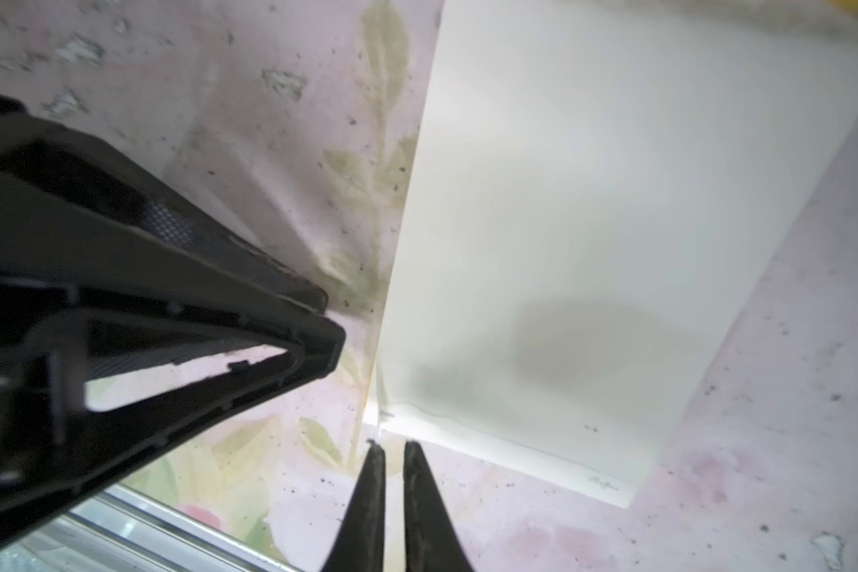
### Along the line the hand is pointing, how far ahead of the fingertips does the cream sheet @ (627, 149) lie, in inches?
1.2 in from the fingertips.

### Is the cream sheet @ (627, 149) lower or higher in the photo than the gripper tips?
The cream sheet @ (627, 149) is higher in the photo.

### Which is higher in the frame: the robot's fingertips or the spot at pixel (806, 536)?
In the frame, the robot's fingertips appear higher than the spot at pixel (806, 536).

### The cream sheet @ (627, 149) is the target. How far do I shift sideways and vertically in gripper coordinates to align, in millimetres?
It's 63 mm right and 76 mm up in the gripper's frame.

